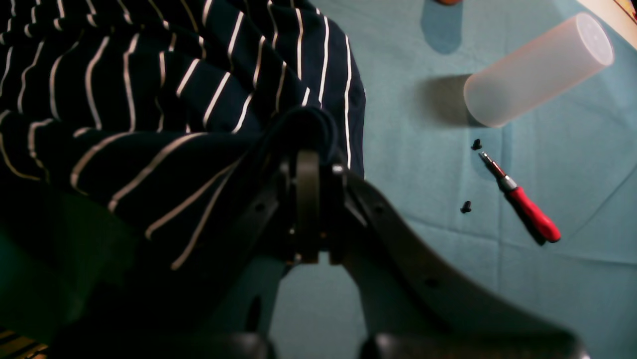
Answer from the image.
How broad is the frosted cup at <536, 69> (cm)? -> I'd say 6.9 cm.
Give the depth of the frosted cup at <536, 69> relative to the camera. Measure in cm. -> The depth is 29.6 cm.
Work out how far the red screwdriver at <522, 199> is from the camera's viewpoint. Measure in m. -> Maybe 0.358 m.
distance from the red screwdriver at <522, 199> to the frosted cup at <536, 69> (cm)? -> Around 16.2 cm.
